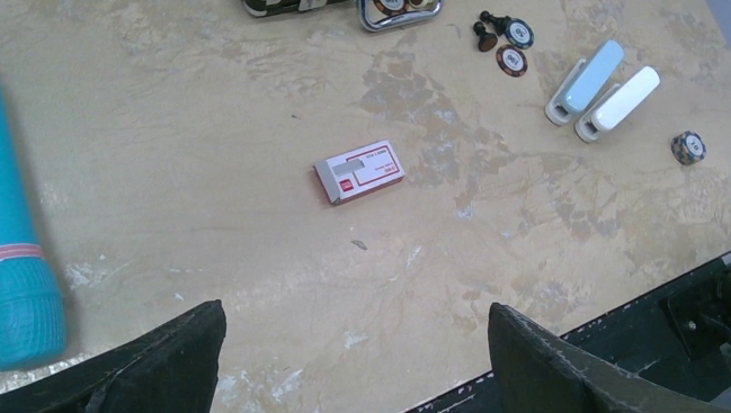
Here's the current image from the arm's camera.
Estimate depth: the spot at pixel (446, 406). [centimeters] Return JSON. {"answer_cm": 38.6}
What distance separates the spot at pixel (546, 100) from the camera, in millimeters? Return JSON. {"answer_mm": 540}
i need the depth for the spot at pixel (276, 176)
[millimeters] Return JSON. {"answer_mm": 405}
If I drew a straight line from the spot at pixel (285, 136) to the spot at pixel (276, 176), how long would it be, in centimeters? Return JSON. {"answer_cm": 3.8}
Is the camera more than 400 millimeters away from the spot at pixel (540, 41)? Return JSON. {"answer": true}
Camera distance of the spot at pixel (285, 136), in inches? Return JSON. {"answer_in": 16.5}
